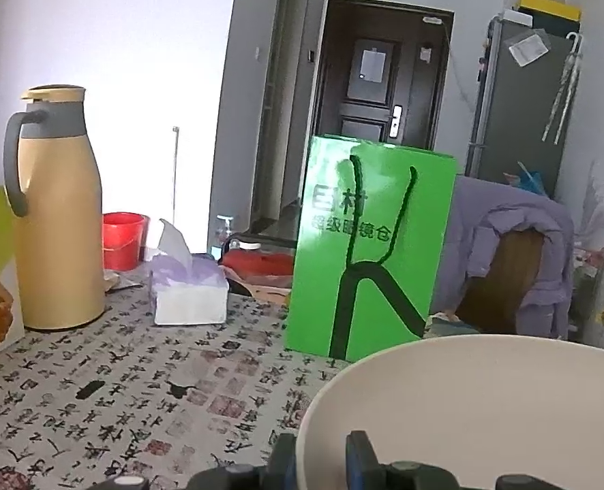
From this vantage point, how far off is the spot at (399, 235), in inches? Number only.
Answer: 24.7
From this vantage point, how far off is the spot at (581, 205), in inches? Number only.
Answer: 98.5
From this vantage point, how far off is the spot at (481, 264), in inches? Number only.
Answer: 50.1
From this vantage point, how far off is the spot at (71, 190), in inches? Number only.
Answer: 24.7
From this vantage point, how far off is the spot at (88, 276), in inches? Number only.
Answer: 26.7
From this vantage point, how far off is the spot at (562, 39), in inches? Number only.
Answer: 111.1
